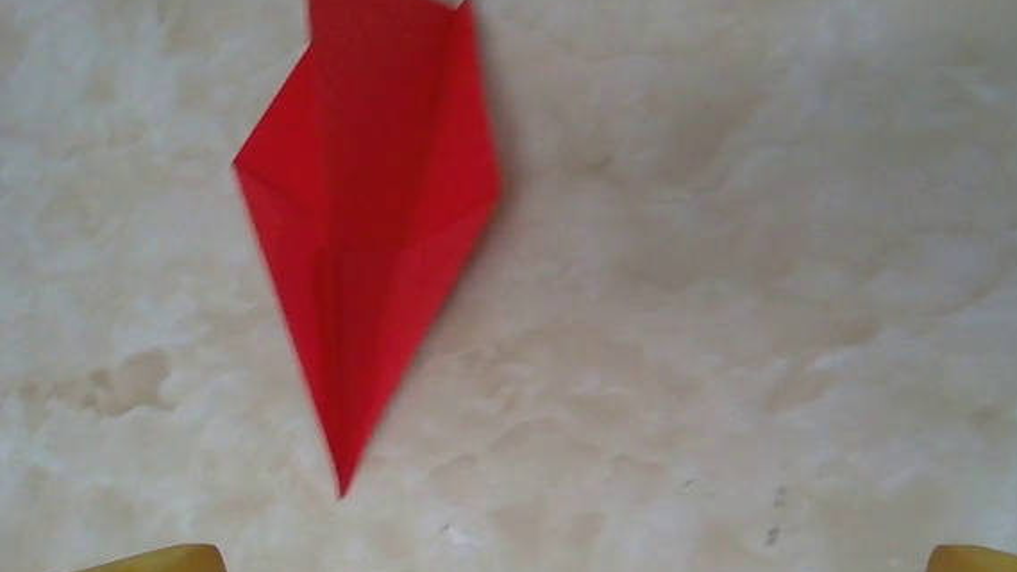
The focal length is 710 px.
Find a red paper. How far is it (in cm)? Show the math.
Position in the image: (367, 165)
Opposite edges: (242, 188), (462, 268)
Size in the image = √((462 − 242)² + (268 − 188)²) = 234 px
Physical size ≈ 9.3 cm
Distance from the camera = focal length × physical size ÷ size in the image = 710 × 9.3 ÷ 234 = 28.2 cm
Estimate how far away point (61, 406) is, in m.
0.305
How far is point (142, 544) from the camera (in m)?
0.285
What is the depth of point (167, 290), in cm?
30.7
